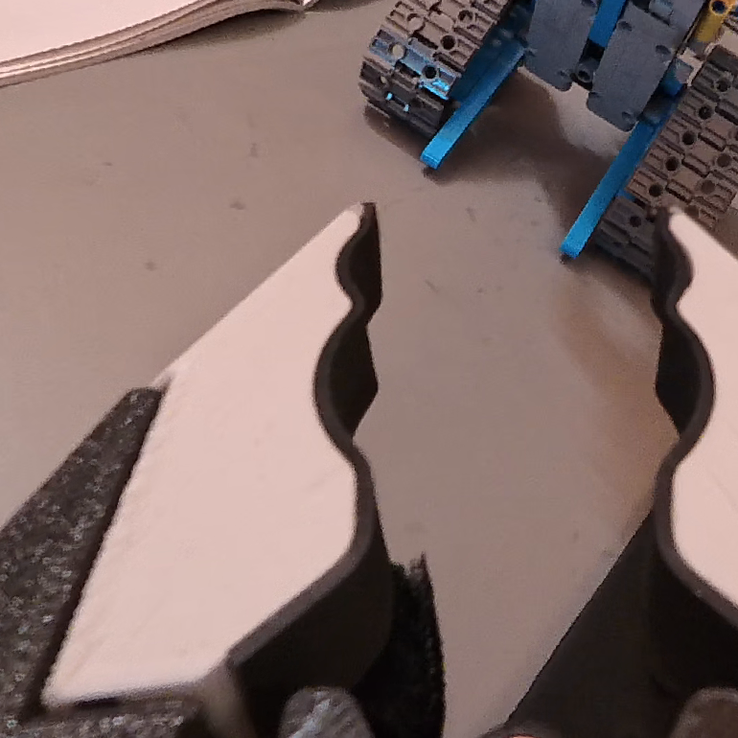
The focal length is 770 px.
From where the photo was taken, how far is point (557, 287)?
0.948 ft

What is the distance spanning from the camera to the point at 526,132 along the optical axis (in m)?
0.348

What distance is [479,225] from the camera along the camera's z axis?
300mm

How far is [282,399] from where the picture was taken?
0.094m

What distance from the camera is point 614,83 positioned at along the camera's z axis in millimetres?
264

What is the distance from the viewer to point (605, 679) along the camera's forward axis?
18.3cm

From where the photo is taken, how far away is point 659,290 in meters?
0.116

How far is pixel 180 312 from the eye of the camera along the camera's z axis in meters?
0.241
